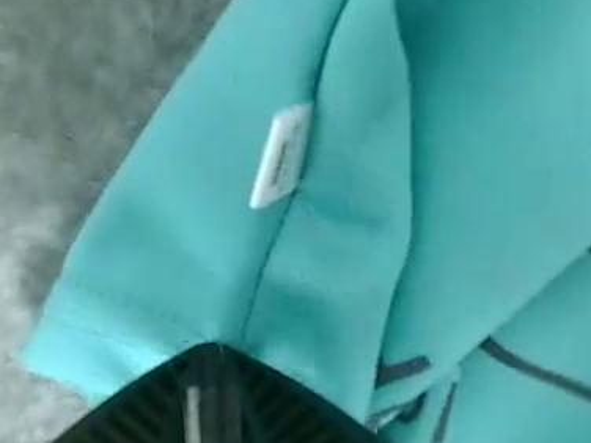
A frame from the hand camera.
[request] Work out how far pixel (197, 99) is from the camera's viewpoint. [mm] Number only.
[reply] 117
[request] Between pixel (332, 368) and pixel (379, 216), how far is it, in mm? Number only.
[reply] 29
[request] Find the distance between pixel (445, 429) and the camera. [mm] Number only.
[reply] 134
[request] Can you tell how far pixel (179, 69) is from the camera, in mm? Number only.
[reply] 123
[request] Please determine how far apart pixel (179, 69) and pixel (445, 429) are. [mm] Number only.
[reply] 82
[request] So how far is pixel (77, 150) from pixel (197, 99), in mm? Number only.
[reply] 26
[request] How far away from the viewer does pixel (577, 16) sit, in mm? Number only.
[reply] 115
